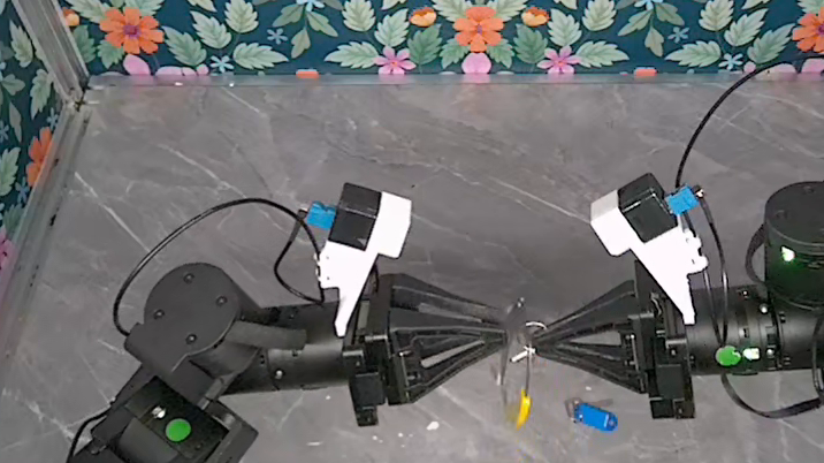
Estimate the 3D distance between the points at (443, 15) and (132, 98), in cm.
46.9
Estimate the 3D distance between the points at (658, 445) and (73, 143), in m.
0.86
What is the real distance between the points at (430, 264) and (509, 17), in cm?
37.7
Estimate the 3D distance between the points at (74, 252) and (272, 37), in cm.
39.6
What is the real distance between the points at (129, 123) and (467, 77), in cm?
49.1
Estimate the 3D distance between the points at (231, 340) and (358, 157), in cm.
66.5
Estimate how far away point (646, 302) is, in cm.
54.8
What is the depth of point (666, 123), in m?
1.19
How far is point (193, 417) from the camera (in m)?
0.55
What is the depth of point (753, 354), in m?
0.53
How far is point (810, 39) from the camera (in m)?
1.23
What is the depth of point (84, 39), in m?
1.22
